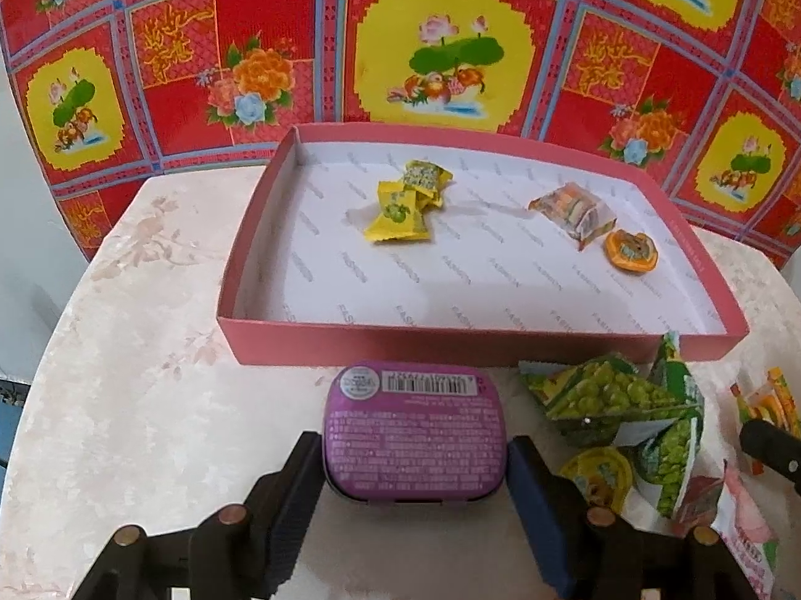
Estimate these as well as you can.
the purple packet near (406, 433) width, estimated (mm):
55
estimated depth of the purple packet near (406, 433) (mm):
110
the pink box near (498, 288) depth estimate (mm):
191
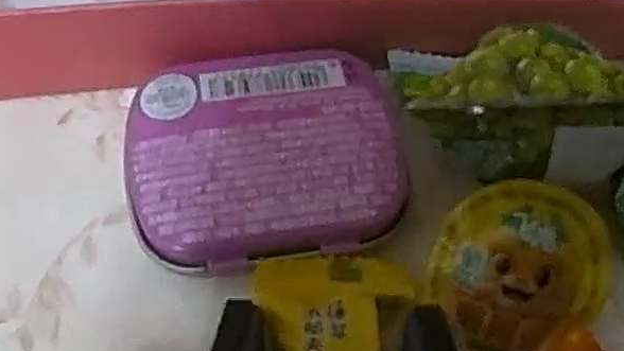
the purple tin near (267, 155) width, estimated (mm):
58
estimated depth of the purple tin near (267, 155) (mm):
131
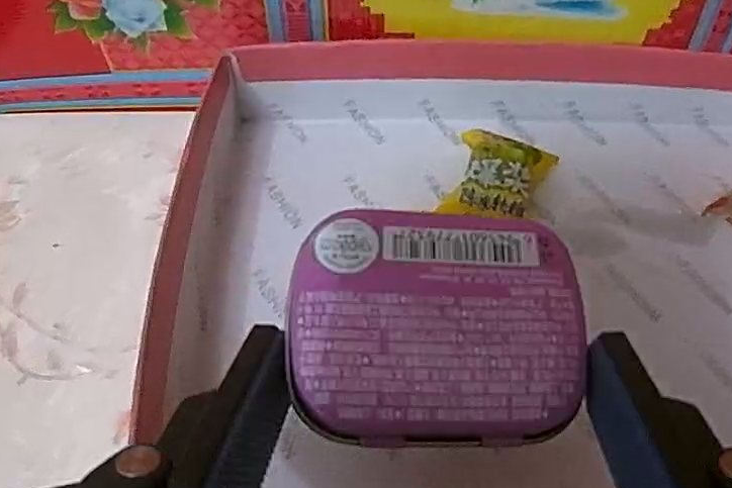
estimated depth of the purple tin near (429, 327) (mm):
110
